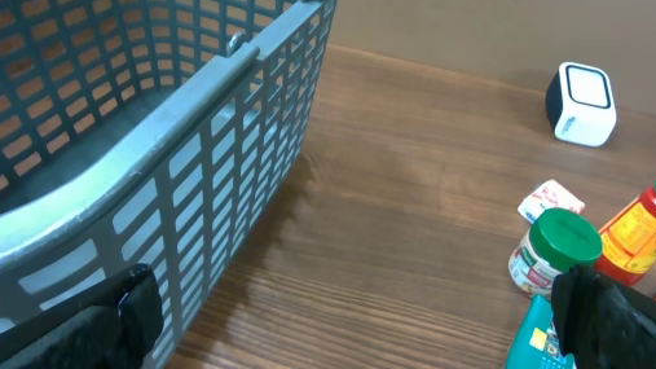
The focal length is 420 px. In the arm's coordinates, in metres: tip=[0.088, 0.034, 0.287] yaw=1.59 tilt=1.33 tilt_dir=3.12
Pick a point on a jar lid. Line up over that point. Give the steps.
Jar lid: pixel (564, 237)
Going straight down, the gripper lands: below the picture
Offset right in the picture ≈ 0.243 m
Offset up in the picture ≈ 0.204 m
Picture right, in the arm's axes = (cos(yaw), sin(yaw)) = (cos(1.59), sin(1.59)) = (-0.019, 1.000)
Picture up, in the arm's axes = (-sin(yaw), cos(yaw)) = (-1.000, -0.019)
Move = offset right × picture right + offset up × picture up = 0.243 × (-0.019, 1.000) + 0.204 × (-1.000, -0.019) = (-0.209, 0.239) m
Target = tip + move = (0.088, 0.034) + (-0.209, 0.239) = (-0.121, 0.273) m
Distance to move = √((-0.209)² + 0.239²) = 0.317 m
Lined up before moving (within 0.02 m)? 0.317 ≥ 0.02, so no
